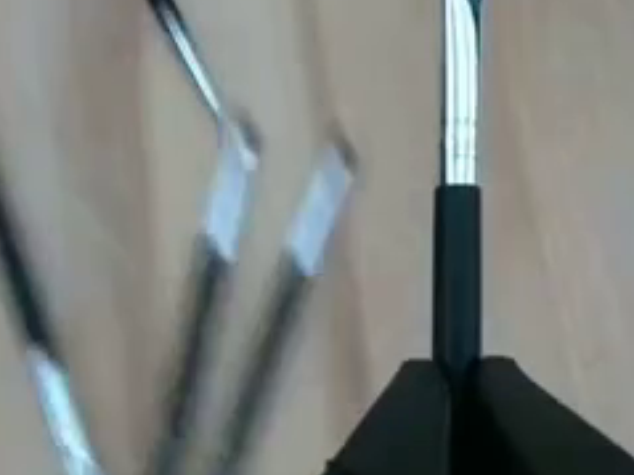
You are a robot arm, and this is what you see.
- Let me know the depth of pixel <59, 88>.
- 22.6 centimeters.
- Let me know the depth of pixel <444, 340>.
- 10.0 centimeters.
- Let me know the depth of pixel <226, 261>.
- 20.7 centimeters.
- Let me know the depth of pixel <57, 131>.
- 22.2 centimeters.
- Let me know the depth of pixel <476, 404>.
- 9.0 centimeters.
- Let me know the depth of pixel <330, 250>.
- 20.6 centimeters.
- depth from camera for pixel <173, 17>
- 23.2 centimeters.
- Checking: how far is pixel <330, 250> from pixel <226, 261>?
- 2.5 centimeters.
